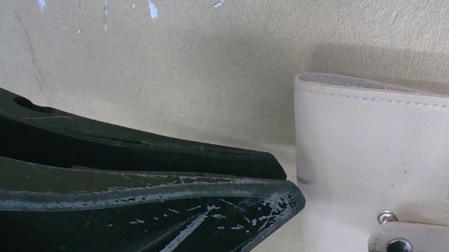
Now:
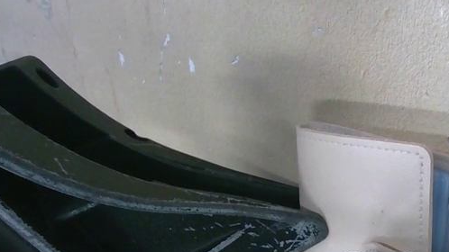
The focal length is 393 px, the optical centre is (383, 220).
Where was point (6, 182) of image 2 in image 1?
moved
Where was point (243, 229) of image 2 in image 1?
moved
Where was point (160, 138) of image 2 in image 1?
[107, 104]
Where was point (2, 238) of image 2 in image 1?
moved
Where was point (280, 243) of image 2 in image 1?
moved
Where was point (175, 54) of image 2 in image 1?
out of view
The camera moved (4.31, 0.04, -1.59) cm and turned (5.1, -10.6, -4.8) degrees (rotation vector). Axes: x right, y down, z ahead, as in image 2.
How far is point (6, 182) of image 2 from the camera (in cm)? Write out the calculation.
Same point in image 1: it moved, so can't triangulate
Depth ≈ 11.0 cm
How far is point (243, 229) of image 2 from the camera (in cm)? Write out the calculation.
Same point in image 1: it moved, so can't triangulate
Depth ≈ 15.4 cm
